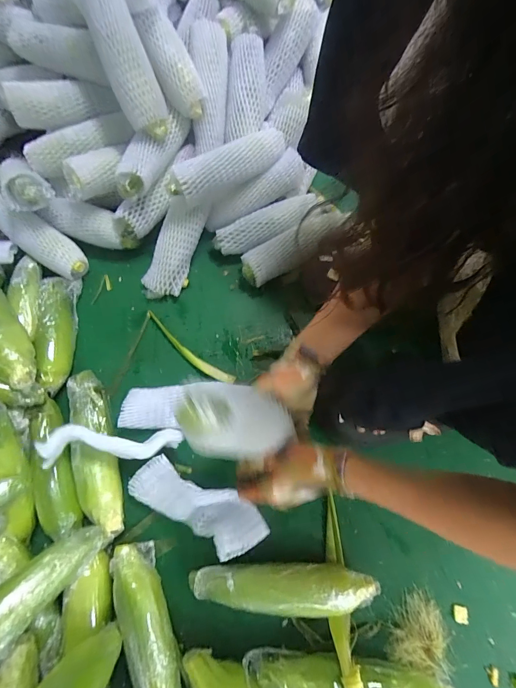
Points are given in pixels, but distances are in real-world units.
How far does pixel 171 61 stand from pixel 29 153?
0.944 feet

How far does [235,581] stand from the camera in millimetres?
425

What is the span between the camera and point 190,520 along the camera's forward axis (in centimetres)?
47.1

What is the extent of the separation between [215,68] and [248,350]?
0.52m

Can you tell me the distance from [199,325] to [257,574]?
1.262 ft

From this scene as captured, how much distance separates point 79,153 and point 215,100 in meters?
0.27

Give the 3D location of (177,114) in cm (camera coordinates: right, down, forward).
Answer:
(-14.1, -40.6, 54.6)

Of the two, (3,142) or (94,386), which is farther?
(3,142)

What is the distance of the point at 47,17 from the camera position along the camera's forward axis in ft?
1.59

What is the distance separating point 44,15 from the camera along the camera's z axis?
19.00 inches

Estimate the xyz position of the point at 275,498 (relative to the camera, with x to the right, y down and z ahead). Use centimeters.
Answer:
(2.0, 17.6, 37.4)

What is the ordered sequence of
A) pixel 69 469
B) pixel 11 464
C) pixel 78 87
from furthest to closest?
pixel 78 87, pixel 69 469, pixel 11 464

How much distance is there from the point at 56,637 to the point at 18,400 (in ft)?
1.01

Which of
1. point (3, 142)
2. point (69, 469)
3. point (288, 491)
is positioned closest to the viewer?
point (288, 491)

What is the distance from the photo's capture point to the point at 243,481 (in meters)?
0.40

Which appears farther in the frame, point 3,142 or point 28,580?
point 3,142

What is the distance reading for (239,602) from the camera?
0.42 m

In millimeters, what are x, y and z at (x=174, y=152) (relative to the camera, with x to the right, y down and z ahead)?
(-157, -361, 582)

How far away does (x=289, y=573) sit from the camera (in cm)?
42.9

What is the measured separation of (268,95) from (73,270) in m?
0.53

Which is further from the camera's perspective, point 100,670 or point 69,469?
point 69,469

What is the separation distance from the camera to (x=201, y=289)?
1.980ft

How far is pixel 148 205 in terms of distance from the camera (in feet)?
1.87
